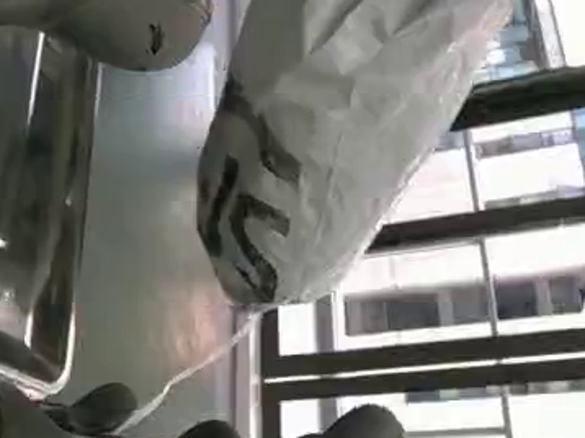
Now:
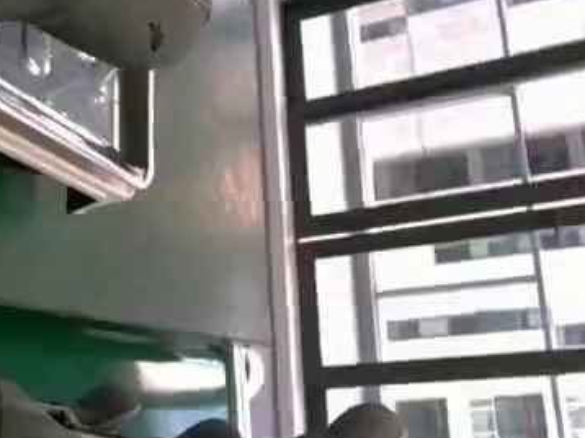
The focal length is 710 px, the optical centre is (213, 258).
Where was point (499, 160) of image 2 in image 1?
[468, 303]
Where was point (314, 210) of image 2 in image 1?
[282, 346]
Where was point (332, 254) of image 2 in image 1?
[299, 397]
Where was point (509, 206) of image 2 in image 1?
[478, 358]
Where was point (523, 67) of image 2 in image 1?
[492, 221]
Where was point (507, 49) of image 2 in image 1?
[476, 201]
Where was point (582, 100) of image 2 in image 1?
[548, 249]
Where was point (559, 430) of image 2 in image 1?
out of view
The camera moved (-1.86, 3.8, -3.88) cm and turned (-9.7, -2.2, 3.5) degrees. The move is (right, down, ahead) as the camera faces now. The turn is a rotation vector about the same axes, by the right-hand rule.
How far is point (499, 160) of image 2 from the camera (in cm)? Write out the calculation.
Match in image 1: (468, 303)
Lens distortion: small
With the camera's turn undone = (468, 303) rotated by (9.7, 2.2, -3.5) degrees = (499, 165)
Parallax in y = 165 - 160 = 5 px, too small to triangulate
Depth by eye ≈ 332.5 cm
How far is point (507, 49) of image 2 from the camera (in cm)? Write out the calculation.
Match in image 1: (476, 201)
Lens distortion: small
With the camera's turn undone = (476, 201) rotated by (9.7, 2.2, -3.5) degrees = (508, 58)
Parallax in y = 58 - 49 = 9 px, too small to triangulate
Depth by eye ≈ 340.9 cm
